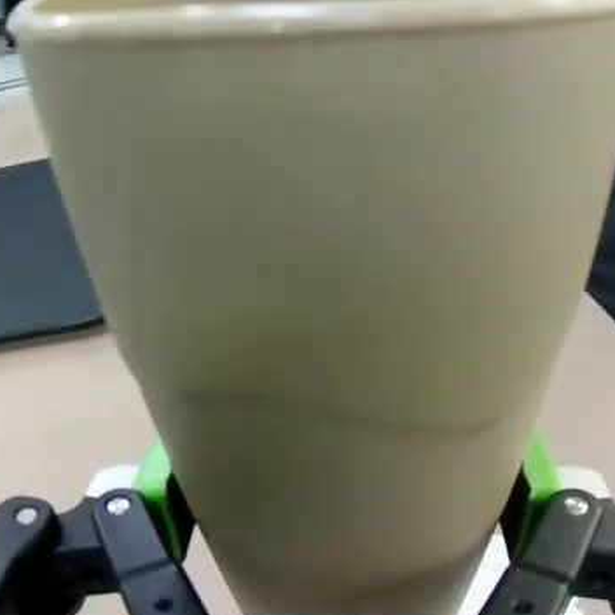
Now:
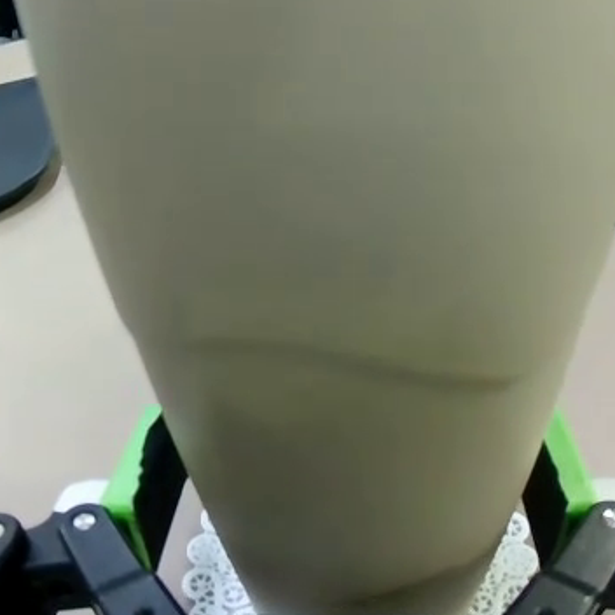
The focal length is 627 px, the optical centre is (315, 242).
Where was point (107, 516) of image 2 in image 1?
on the gripper
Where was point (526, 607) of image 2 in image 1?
on the gripper
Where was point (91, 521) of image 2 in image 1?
on the gripper
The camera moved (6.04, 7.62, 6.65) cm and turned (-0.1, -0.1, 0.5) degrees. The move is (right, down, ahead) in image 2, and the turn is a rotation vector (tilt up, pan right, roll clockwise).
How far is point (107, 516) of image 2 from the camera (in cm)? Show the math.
Match in image 1: it moves with the camera, so can't triangulate
Depth by eye ≈ 9.2 cm
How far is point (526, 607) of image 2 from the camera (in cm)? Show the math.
Match in image 1: it moves with the camera, so can't triangulate
Depth by eye ≈ 6.9 cm
